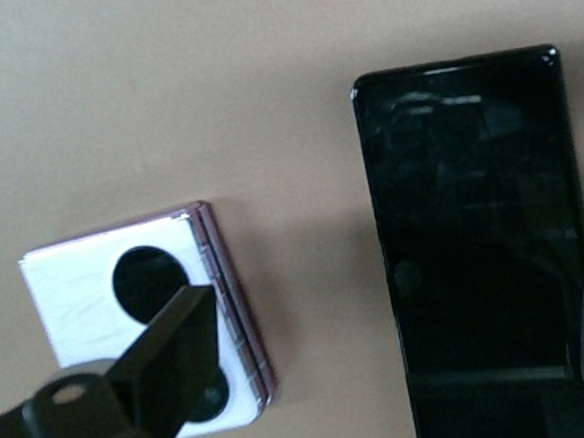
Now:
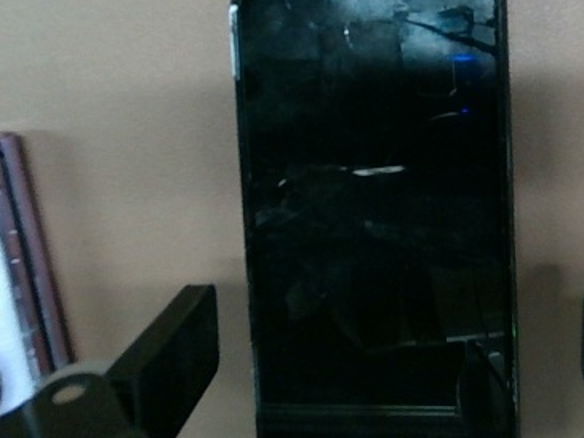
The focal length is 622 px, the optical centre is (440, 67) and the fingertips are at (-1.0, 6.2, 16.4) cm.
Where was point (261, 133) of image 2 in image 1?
[387, 188]
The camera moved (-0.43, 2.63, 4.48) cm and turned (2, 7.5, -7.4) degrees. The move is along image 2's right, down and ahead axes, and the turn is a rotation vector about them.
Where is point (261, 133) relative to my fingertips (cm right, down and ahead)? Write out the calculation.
Match in image 1: (387, 188)
Lens distortion: small
With the camera's turn undone = (387, 188) rotated by (-2, -7.5, 7.4) degrees = (286, 200)
Disparity in y = 200 - 133 = 67 px
Pixels from centre = 200 - 67 = 133 px
Depth = (focal length * move down - pixels from centre * move ahead) / disparity = (622 * 2.63 - 133 * 4.48) / 67 = (1635.86 - 595.84) / 67 = 1040.02 / 67 = 15.5 cm
Right of the camera = (x - centre x) * depth / focal length = (261 - 440) * 15.5 / 622 = -4.5 cm
Down from the camera = (y - centre y) * depth / focal length = (133 - 67) * 15.5 / 622 = 1.6 cm
From the fingertips = (right, down, depth) - fingertips = (-4.5, 1.6, 15.5) - (-1.0, 6.2, 16.4) = (-3.5, -4.6, -0.9) cm
Between the fingers? no
